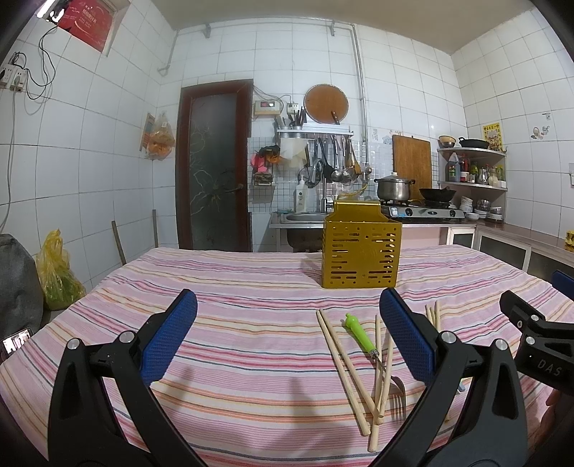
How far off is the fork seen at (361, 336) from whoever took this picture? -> 24.5cm
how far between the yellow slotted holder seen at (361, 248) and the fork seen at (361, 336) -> 18.6cm
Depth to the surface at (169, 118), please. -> 156.7cm
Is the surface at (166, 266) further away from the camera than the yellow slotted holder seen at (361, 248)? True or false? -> true
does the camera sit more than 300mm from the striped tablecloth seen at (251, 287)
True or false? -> true
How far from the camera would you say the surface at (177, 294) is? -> 35.2cm
